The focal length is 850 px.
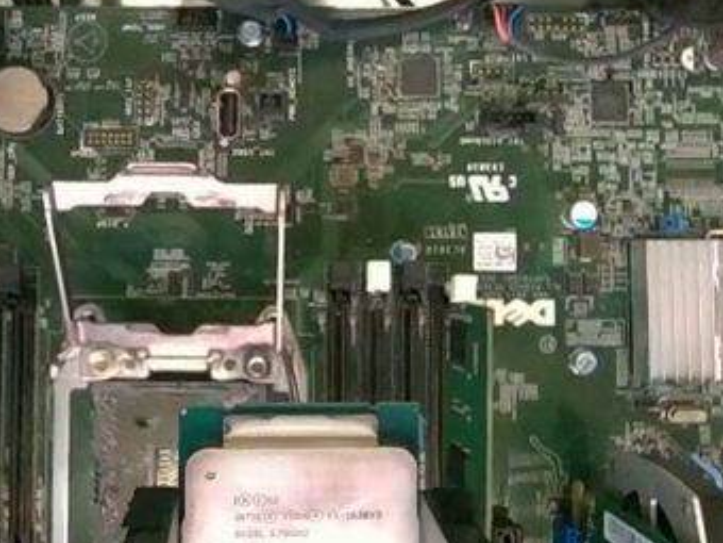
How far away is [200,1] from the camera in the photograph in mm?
262

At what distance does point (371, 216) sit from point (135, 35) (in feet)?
0.30

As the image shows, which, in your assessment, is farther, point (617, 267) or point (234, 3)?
point (617, 267)

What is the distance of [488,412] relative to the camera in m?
0.23

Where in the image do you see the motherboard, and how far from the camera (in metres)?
(545, 147), 0.264 metres

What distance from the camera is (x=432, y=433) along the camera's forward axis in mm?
259

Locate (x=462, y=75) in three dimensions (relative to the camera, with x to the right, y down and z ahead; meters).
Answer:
(0.031, -0.060, 0.260)

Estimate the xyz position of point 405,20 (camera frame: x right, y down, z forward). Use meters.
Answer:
(0.013, -0.075, 0.250)

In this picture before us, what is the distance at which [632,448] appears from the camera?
26.9 cm

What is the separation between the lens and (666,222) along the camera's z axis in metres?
0.27

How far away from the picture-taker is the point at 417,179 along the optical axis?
0.26 meters

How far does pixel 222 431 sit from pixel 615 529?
0.12 metres

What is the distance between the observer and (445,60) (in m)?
0.26

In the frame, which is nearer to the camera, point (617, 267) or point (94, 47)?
point (94, 47)

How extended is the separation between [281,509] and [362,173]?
0.412 ft

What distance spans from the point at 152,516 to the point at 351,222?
133 millimetres

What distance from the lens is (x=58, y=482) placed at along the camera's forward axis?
0.25 meters
